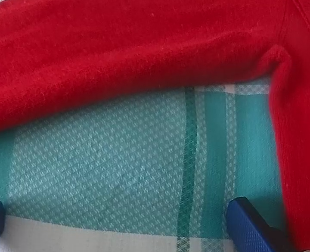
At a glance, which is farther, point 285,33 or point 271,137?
point 285,33

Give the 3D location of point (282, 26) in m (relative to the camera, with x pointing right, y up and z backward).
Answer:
(0.078, 0.058, -0.138)

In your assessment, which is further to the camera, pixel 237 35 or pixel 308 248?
pixel 237 35

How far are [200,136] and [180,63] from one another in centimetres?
3.6

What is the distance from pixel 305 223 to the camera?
9.4 cm

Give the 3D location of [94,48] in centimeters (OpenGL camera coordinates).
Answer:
(-2.9, 3.9, -12.5)

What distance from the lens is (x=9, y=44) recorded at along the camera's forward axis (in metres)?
0.123

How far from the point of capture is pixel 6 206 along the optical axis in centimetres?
8.7

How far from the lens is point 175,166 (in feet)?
0.333

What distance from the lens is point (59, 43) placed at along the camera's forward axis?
125 mm

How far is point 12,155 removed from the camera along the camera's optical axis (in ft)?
0.317

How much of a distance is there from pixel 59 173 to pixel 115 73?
5.1cm

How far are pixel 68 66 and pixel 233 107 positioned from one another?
3.12 inches

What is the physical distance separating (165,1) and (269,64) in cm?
6.8

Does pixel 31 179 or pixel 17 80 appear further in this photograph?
pixel 17 80

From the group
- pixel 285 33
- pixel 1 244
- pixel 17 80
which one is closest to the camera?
pixel 1 244

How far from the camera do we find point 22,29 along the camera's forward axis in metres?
0.127

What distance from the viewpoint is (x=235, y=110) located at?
11.9cm

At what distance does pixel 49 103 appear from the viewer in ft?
0.357

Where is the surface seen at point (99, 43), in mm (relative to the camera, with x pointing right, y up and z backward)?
(-27, 41, -126)

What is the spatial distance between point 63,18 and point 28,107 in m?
0.057

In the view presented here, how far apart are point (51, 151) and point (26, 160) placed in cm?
1.1

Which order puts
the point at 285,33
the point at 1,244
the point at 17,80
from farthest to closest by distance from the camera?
the point at 285,33
the point at 17,80
the point at 1,244
